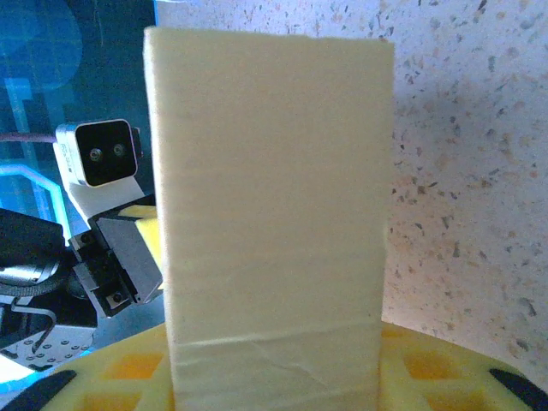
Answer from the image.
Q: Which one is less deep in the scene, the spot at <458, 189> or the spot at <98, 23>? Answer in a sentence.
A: When the spot at <458, 189> and the spot at <98, 23> are compared by distance to the camera, the closer is the spot at <458, 189>.
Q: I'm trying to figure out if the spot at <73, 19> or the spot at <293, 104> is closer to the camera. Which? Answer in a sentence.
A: Looking at the spot at <73, 19> and the spot at <293, 104>, the camera sits closer to the spot at <293, 104>.
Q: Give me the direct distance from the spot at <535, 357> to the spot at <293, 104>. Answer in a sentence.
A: The distance separating the spot at <535, 357> and the spot at <293, 104> is roughly 0.085 m.
